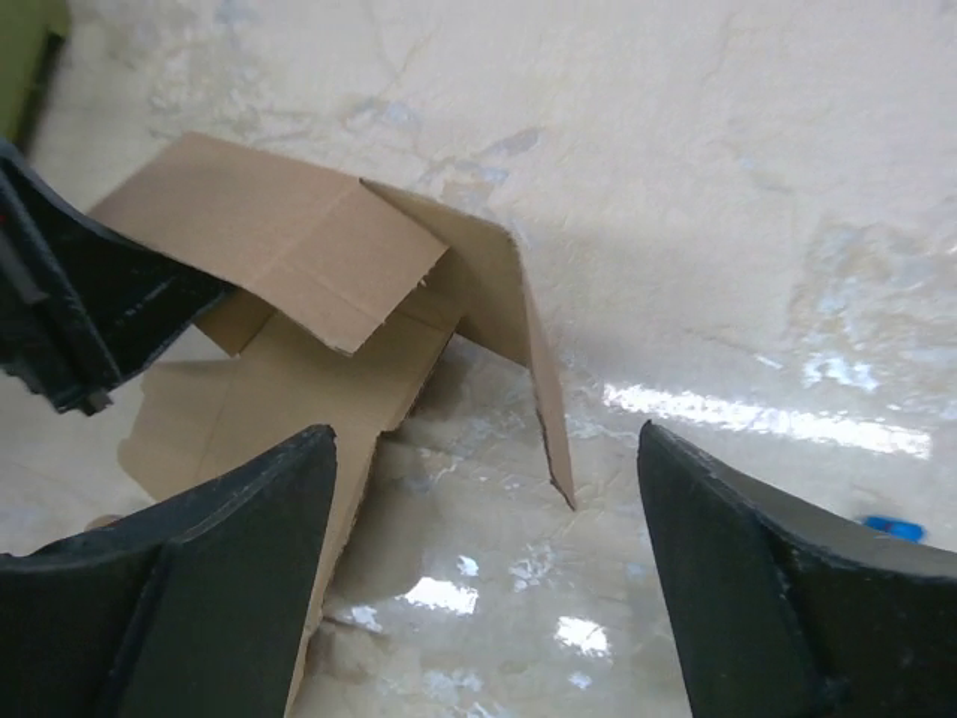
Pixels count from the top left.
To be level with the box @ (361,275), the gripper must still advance 7 cm.
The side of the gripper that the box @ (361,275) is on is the left.
